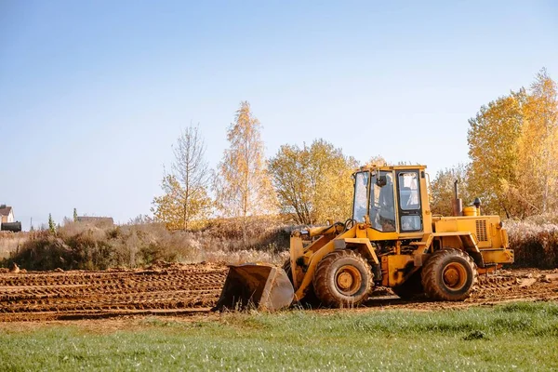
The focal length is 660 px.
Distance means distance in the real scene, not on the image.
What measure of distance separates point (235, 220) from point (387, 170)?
2146 centimetres

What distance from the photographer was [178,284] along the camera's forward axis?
2012 centimetres

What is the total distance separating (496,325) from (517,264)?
13874mm

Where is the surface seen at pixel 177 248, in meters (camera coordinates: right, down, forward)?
(-4.25, 2.62, 27.70)

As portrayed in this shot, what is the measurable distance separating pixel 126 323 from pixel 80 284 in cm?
830

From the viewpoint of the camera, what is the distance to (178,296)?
1798 centimetres

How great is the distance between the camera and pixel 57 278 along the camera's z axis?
2173 centimetres

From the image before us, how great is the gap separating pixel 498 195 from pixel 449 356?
113 feet

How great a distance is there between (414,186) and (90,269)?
1518cm

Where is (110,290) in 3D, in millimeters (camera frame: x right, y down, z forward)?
(-4865, 3015, 19125)

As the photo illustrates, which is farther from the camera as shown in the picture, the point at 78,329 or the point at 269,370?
the point at 78,329

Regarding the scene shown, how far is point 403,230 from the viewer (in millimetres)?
14969

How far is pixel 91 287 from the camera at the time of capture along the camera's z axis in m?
19.8

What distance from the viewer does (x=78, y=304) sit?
54.3 ft

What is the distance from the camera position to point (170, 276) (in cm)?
2188

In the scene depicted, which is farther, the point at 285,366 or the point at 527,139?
the point at 527,139

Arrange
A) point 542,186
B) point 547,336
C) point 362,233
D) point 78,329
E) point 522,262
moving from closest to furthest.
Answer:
point 547,336 < point 78,329 < point 362,233 < point 522,262 < point 542,186

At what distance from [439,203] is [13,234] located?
92.3 feet

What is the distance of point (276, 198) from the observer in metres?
38.8

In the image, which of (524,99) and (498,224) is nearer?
(498,224)

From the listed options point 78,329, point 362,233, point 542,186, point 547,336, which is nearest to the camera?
point 547,336

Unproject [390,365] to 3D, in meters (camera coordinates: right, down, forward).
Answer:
(1.36, 2.19, 8.10)

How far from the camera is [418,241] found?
50.5 ft
